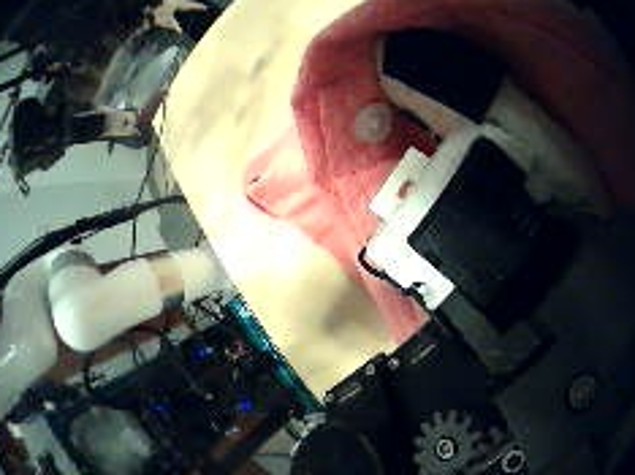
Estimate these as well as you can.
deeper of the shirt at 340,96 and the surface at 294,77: The surface at 294,77.
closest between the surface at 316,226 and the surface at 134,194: The surface at 316,226.
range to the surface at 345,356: 0.259 m.
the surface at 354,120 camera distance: 0.185 m.
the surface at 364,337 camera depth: 0.245 m.
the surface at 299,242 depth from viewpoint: 0.266 m.
